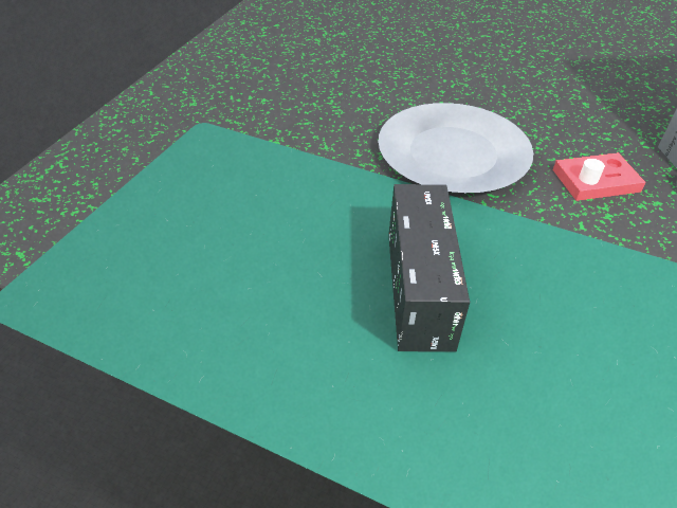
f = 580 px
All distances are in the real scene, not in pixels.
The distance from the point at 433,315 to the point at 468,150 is 30cm.
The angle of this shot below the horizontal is 45 deg.
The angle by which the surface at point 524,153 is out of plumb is 79 deg.
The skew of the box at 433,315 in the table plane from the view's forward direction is 1 deg.
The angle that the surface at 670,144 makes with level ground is 90 deg.
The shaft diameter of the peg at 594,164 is 2cm.
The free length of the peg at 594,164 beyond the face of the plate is 2cm.
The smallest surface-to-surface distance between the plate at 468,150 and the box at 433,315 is 6cm.
